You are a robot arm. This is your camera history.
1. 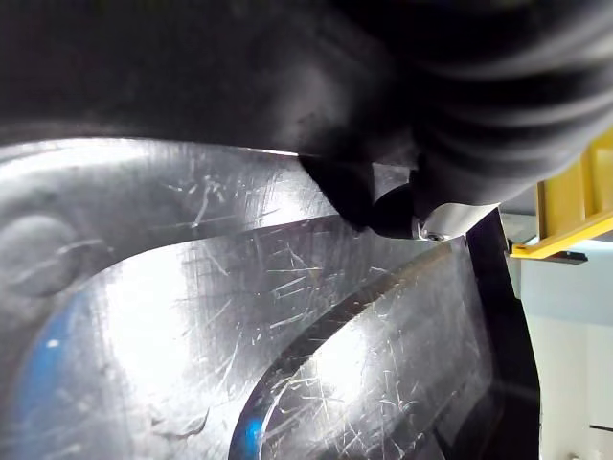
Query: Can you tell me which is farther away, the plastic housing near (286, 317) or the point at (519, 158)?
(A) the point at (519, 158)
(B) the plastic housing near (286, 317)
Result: B
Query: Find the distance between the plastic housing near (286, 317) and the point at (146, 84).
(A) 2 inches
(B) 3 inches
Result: B
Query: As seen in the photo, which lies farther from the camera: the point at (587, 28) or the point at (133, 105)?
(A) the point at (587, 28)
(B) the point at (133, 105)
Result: B
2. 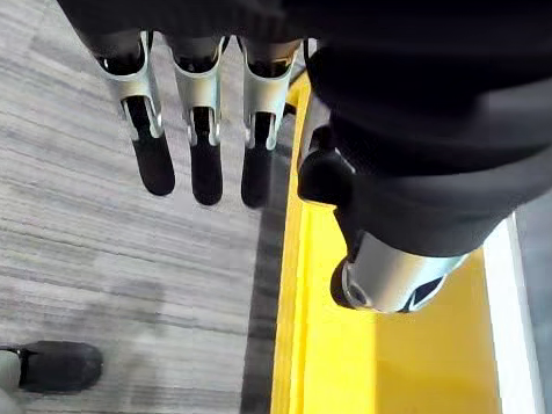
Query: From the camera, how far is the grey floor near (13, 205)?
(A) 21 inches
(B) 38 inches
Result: A
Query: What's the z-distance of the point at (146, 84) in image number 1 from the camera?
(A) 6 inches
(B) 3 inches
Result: B
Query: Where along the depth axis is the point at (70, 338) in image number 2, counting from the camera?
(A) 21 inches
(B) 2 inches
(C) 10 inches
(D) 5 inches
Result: A
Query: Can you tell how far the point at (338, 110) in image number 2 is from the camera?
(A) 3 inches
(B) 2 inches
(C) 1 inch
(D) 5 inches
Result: A
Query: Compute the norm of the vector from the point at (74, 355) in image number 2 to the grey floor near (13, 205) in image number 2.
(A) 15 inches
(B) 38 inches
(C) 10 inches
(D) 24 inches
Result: C
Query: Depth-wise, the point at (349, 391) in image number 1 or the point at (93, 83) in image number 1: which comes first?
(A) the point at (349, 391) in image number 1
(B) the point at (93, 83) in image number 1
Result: B
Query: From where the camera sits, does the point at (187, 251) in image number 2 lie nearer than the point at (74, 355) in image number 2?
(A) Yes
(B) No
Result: B
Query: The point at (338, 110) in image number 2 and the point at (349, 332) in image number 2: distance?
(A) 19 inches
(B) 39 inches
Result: A
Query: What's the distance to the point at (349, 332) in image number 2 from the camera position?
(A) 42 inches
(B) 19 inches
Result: B
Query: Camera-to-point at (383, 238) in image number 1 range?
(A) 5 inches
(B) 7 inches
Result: A
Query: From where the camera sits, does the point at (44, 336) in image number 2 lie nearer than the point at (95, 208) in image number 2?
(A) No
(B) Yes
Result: B
